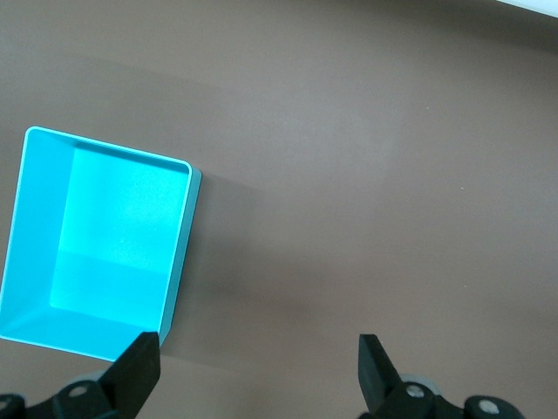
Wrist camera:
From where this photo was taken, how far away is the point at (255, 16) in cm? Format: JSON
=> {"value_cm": 55.9}
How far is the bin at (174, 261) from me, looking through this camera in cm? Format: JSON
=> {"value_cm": 52.3}
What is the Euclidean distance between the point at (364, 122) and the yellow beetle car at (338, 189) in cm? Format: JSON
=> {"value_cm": null}
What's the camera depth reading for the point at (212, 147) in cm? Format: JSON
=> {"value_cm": 58.1}
